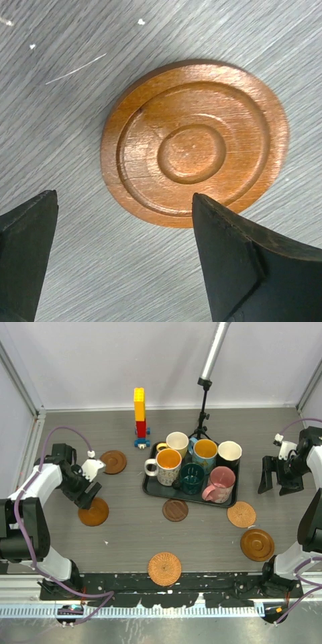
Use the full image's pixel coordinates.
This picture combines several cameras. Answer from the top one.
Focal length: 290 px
Question: Need the left-right offset of the glossy brown wood coaster at (194,142) wrt the fingertips. Reply in plain English.
Answer: From here, 4.1 cm to the right.

Question: How much more forward travel do the fingers need to be level with the glossy brown wood coaster at (194,142)? Reply in plain English.
Answer: 3.6 cm more.

